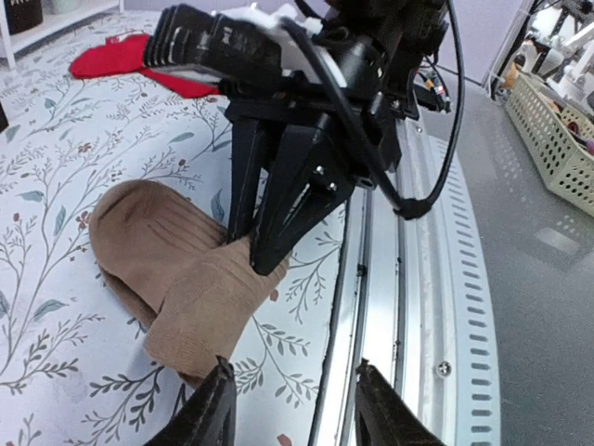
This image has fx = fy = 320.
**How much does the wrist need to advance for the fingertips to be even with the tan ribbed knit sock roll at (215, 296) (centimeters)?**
4.7

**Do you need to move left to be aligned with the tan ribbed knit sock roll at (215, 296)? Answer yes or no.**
Yes

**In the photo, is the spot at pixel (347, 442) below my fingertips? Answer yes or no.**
Yes

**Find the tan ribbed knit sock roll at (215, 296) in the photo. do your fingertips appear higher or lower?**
Lower

